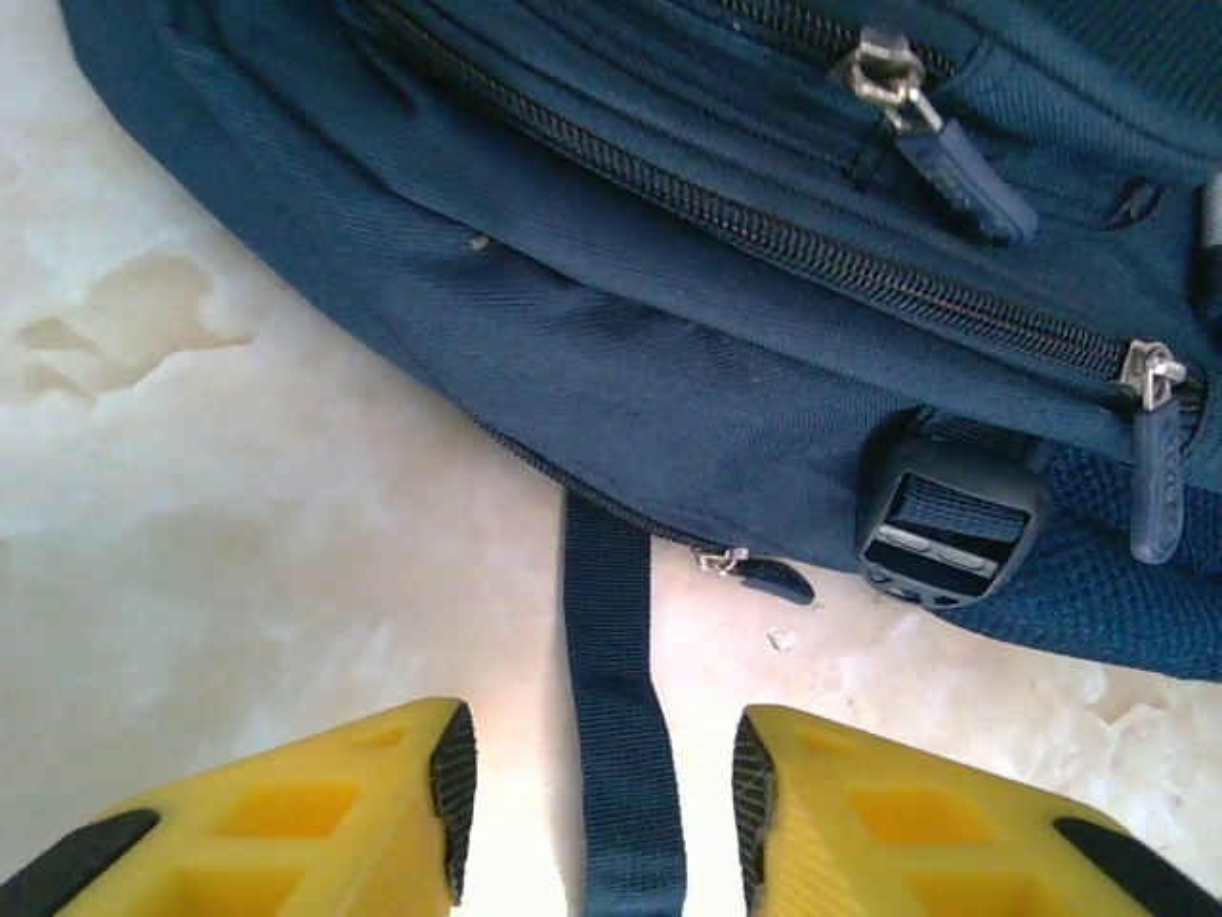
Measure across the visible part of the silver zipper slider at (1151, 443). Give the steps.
Physical size ≈ 4.0 cm
Edges: (1148, 562), (1154, 342)
Size in the image = √((1154 - 1148)² + (562 - 342)²) = 220 px
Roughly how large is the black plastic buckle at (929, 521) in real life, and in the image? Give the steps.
Physical size ≈ 3.3 cm
Edges: (865, 500), (1026, 554)
Size in the image = √((1026 - 865)² + (554 - 500)²) = 170 px
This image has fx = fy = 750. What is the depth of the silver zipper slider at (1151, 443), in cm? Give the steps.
Depth = focal length · physical size / size in the image = 750 · 4.0 / 220 = 13.6 cm
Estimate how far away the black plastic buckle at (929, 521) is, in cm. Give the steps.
Depth = focal length · physical size / size in the image = 750 · 3.3 / 170 = 14.6 cm
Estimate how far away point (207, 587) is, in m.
0.161
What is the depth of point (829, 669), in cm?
20.7
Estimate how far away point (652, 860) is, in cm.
17.2
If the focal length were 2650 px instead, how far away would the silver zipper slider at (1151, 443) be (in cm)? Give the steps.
Depth = focal length · physical size / size in the image = 2650 · 4.0 / 220 = 48.2 cm
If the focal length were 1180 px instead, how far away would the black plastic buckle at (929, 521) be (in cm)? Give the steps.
Depth = focal length · physical size / size in the image = 1180 · 3.3 / 170 = 22.9 cm
